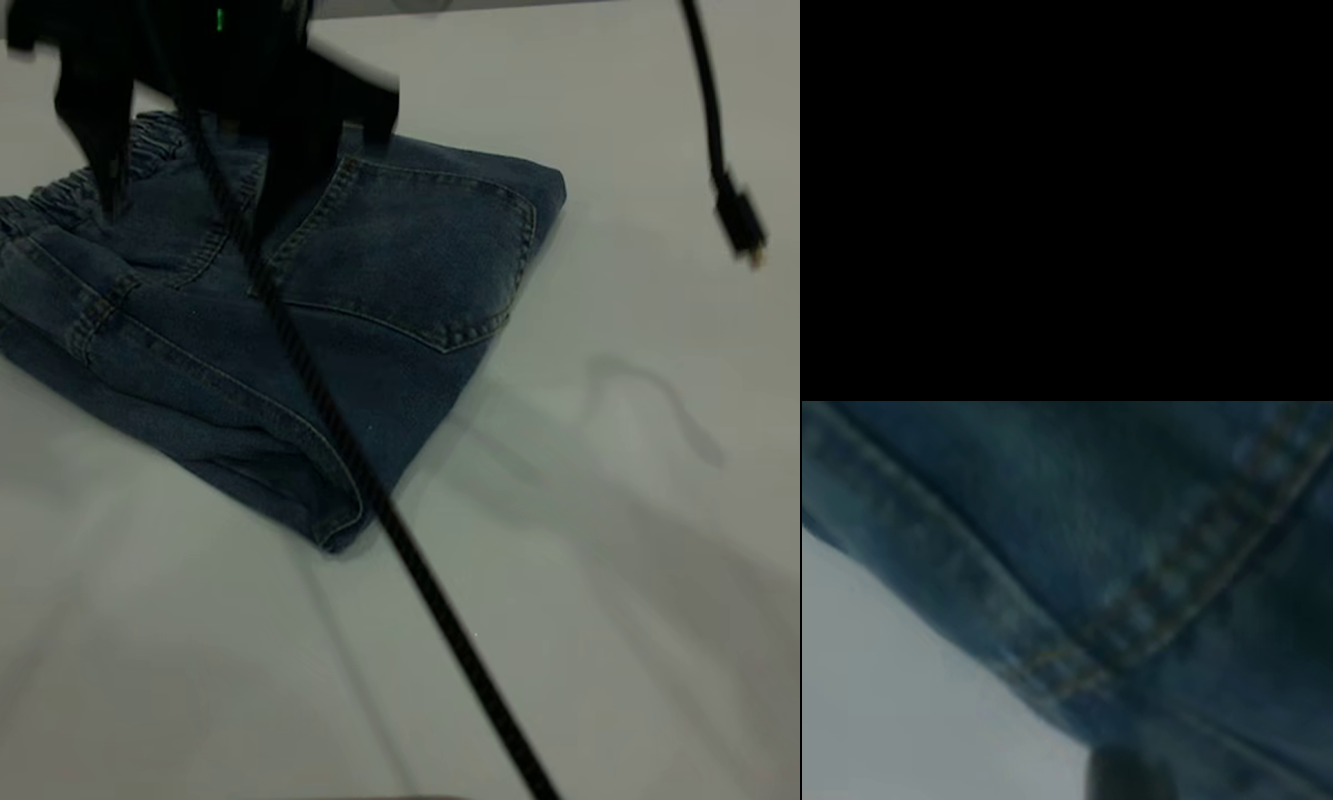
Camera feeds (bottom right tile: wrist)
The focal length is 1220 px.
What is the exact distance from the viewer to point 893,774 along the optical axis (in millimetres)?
239

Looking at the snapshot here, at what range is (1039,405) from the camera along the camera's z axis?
22.6 cm

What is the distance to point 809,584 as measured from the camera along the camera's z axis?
236 millimetres

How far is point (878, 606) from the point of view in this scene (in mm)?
233

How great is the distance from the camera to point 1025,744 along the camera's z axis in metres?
0.233

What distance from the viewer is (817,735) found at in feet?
0.792
